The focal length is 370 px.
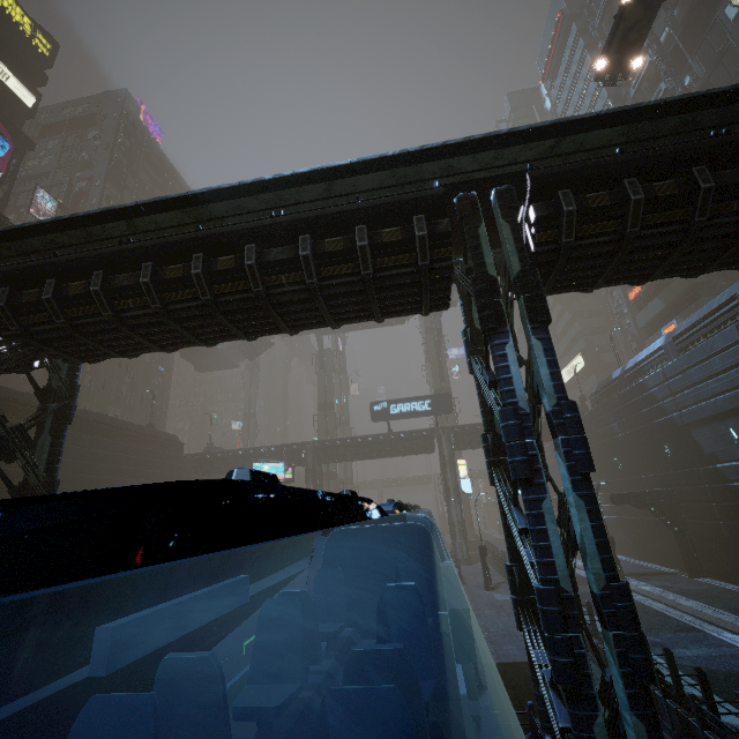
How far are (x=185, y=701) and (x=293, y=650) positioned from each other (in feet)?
4.77

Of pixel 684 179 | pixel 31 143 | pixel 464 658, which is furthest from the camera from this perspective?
pixel 31 143

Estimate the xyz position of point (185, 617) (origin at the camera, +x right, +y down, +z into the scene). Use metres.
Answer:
(-1.49, 2.00, 2.99)

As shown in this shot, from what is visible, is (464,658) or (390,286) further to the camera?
(390,286)

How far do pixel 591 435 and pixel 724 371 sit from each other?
53.3 feet

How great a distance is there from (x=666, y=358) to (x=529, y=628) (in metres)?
22.1

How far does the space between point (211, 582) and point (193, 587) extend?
0.86 m

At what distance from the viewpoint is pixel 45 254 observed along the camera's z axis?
9.85 meters

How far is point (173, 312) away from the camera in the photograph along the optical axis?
948 cm

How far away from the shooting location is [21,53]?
122 ft

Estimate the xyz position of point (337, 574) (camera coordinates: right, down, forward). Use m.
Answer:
(-0.47, 3.06, 5.51)

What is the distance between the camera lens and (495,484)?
29.1 feet

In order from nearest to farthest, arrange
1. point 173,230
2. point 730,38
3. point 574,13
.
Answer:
point 173,230
point 730,38
point 574,13

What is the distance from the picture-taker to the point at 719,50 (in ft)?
96.6

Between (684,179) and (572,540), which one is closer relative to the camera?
(572,540)

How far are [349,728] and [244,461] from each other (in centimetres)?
3961

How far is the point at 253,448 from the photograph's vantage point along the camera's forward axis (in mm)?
38344

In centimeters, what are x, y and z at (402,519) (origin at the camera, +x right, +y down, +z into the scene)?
(129, 585, 1446)

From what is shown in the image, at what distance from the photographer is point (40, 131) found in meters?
50.6

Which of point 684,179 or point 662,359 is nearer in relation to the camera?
point 684,179

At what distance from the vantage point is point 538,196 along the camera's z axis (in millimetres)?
8266

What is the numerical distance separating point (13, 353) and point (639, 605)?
26.7 m

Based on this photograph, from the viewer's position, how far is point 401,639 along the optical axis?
3.42 m
